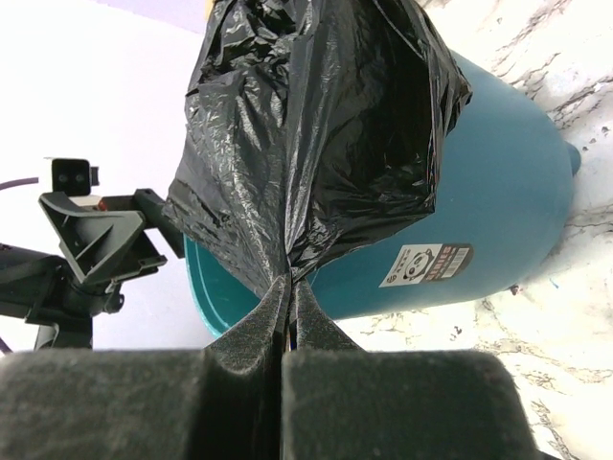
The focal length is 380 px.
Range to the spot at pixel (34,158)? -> 74.8 cm
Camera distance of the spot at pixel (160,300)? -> 85.2 cm
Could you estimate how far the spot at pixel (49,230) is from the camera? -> 76.6 cm
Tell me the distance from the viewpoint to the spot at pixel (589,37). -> 31.5 cm
